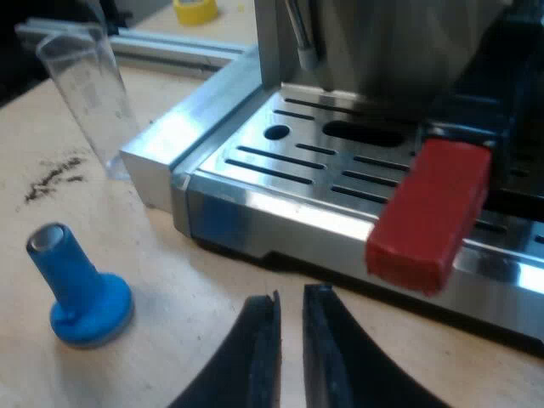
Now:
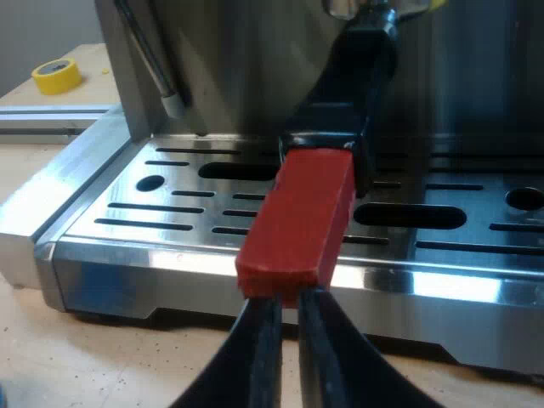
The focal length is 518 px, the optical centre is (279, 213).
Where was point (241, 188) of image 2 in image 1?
[363, 151]
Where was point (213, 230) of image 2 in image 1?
[332, 189]
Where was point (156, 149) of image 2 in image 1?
[285, 99]
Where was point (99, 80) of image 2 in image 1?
[235, 17]
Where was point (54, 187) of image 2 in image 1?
[191, 122]
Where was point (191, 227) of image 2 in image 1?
[311, 182]
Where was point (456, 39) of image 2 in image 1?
out of view
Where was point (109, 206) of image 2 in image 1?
[238, 148]
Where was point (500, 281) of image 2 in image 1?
out of view
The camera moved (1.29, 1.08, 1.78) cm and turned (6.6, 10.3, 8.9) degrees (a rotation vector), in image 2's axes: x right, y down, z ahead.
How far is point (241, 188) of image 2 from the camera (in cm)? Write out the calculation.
Same point in image 1: (363, 151)
Lens distortion: small
With the camera's turn undone = (363, 151) rotated by (-6.6, -10.3, -8.9) degrees = (263, 206)
Parallax in x = 263 - 241 = 22 px
Pixels from centre = 263 - 279 = -16 px
Depth = (focal length * move right - pixels from centre * move ahead) / parallax = (518 * 1.29 - (-16) * 1.78) / 22 = (668.22 - (-28.48)) / 22 = 696.7 / 22 = 31.7 cm
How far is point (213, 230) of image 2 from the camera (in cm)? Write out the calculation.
Same point in image 1: (332, 189)
Lens distortion: small
With the camera's turn undone = (332, 189) rotated by (-6.6, -10.3, -8.9) degrees = (239, 248)
Parallax in x = 239 - 213 = 26 px
Pixels from centre = 239 - 279 = -40 px
Depth = (focal length * move right - pixels from centre * move ahead) / parallax = (518 * 1.29 - (-40) * 1.78) / 26 = (668.22 - (-71.2)) / 26 = 739.42 / 26 = 28.4 cm
